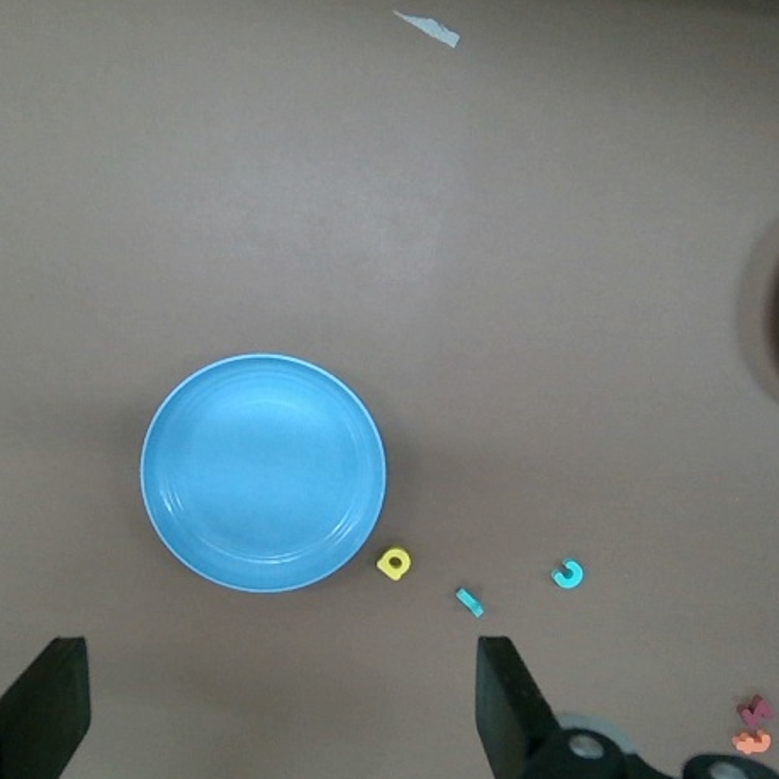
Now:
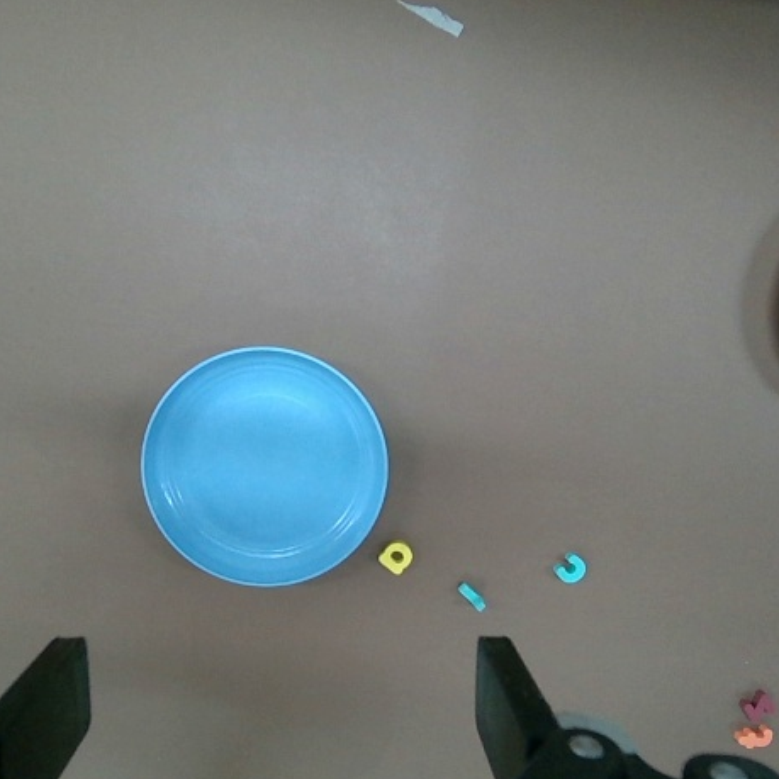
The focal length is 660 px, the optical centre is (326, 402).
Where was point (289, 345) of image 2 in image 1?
[287, 352]
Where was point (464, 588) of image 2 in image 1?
[461, 593]
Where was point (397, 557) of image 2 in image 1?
[396, 563]
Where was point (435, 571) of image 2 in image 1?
[433, 576]
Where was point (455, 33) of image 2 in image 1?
[452, 43]
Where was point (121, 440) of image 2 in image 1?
[120, 446]
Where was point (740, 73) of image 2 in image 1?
[733, 83]
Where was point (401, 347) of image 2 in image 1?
[399, 353]
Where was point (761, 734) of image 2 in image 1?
[758, 739]
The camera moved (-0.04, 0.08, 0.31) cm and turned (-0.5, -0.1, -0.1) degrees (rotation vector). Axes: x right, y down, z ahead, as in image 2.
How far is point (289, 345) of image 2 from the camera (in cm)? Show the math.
Same point in image 1: (287, 352)
Lens distortion: small
Corrected for the turn = (287, 352) rotated by (0.5, 0.1, 0.1) degrees = (288, 346)
Parallax in x = 288 − 289 = -1 px, too small to triangulate
Depth by eye ≈ 53.9 cm
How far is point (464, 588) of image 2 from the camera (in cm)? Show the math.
Same point in image 1: (461, 593)
Lens distortion: small
Corrected for the turn = (461, 593) rotated by (0.5, 0.1, 0.1) degrees = (462, 587)
Parallax in x = 462 − 464 = -2 px, too small to triangulate
Depth by eye ≈ 56.5 cm
